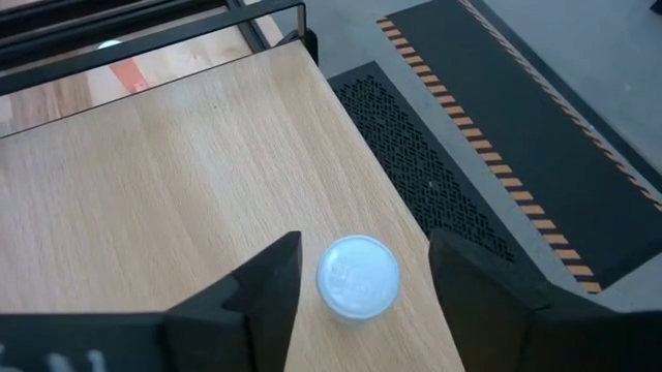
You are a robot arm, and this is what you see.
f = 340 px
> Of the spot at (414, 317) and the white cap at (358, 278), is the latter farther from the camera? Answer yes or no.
No
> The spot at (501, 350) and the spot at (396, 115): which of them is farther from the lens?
The spot at (396, 115)
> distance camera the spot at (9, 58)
38.5 centimetres
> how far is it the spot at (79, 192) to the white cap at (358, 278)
16.1 centimetres
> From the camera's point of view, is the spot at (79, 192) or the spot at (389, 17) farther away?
The spot at (389, 17)
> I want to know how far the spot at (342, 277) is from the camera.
10.3 centimetres
